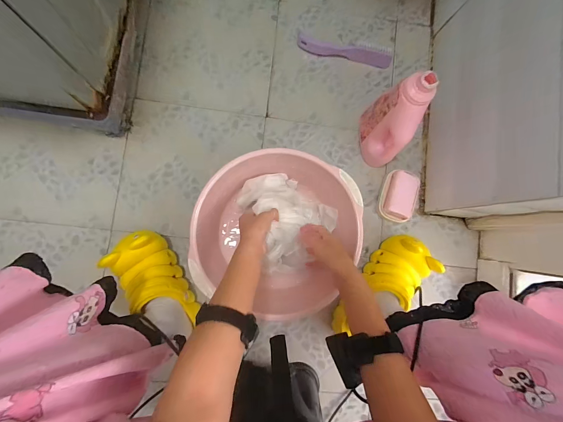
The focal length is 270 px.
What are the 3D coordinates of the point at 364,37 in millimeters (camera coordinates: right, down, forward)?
(205, -427, 670)

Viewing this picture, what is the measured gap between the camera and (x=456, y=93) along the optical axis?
579 mm

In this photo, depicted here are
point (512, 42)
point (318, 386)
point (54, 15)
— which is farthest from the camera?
point (318, 386)

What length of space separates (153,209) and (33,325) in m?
0.349

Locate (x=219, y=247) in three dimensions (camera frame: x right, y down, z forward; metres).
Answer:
(-0.135, 0.081, 0.597)

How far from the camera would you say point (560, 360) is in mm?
286

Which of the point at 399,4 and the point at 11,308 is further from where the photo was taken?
the point at 399,4

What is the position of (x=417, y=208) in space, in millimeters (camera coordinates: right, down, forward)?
(325, -5, 649)

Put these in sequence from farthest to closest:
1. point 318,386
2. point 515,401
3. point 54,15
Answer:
1. point 318,386
2. point 54,15
3. point 515,401

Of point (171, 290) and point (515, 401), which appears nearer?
point (515, 401)

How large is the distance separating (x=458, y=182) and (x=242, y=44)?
573 mm

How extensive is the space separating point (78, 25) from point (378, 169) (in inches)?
24.51

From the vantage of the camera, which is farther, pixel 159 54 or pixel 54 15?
pixel 159 54

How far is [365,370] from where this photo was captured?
13.41 inches

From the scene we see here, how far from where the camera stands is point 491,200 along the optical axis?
18.59 inches

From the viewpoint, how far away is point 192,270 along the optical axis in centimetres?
47.0

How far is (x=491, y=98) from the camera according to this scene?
490mm

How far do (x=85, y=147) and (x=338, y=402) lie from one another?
2.516 ft

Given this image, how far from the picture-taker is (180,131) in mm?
617

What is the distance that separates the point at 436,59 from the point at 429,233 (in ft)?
1.361

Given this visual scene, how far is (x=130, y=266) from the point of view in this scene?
0.508 metres

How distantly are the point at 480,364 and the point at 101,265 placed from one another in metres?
0.583

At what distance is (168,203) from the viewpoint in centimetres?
60.3
